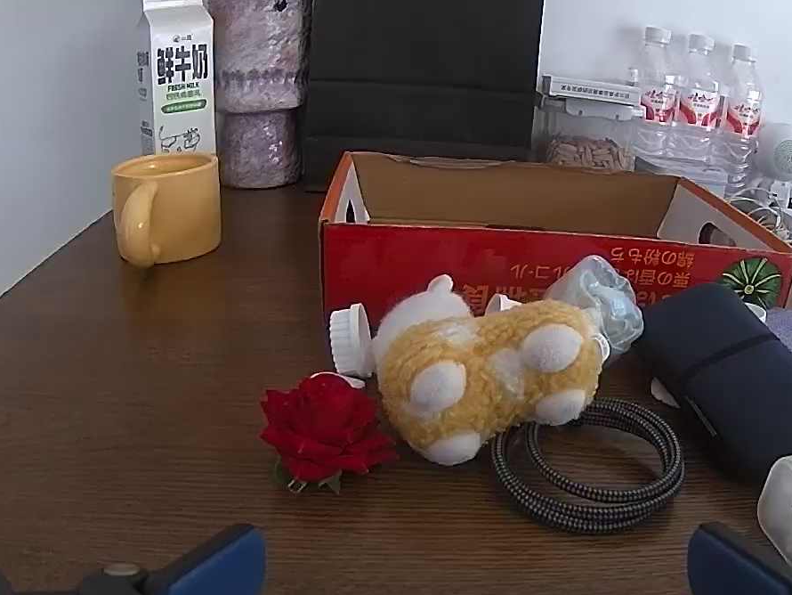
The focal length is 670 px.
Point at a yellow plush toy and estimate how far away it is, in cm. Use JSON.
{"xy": [482, 376], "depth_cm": 28.5}
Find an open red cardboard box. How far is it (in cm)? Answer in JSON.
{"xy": [553, 256], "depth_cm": 41.1}
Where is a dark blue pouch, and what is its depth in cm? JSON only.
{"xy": [736, 367], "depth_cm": 33.7}
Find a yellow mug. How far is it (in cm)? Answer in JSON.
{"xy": [166, 207], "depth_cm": 48.3}
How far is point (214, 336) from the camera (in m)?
0.405
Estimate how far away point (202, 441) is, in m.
0.308
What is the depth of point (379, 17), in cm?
65.3
